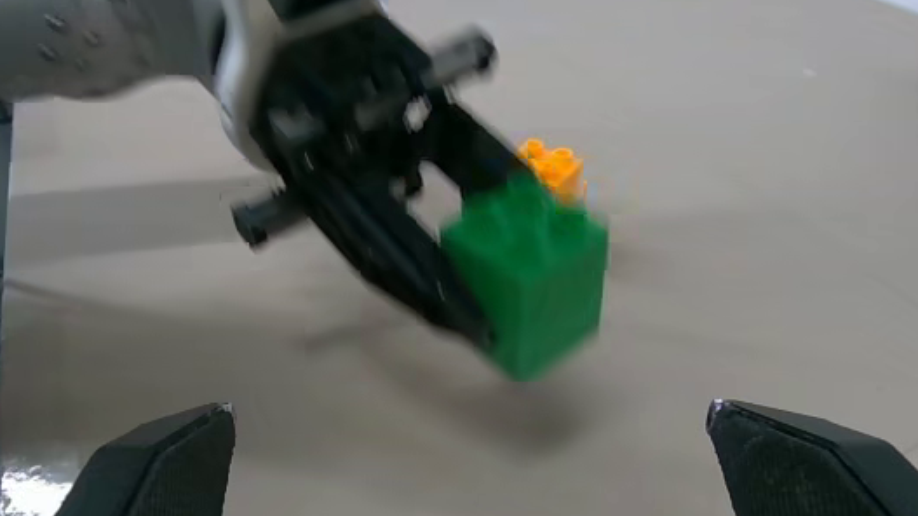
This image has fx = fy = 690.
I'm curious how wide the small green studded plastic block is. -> 0.041 m
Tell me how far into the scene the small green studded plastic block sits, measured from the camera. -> 0.191 m
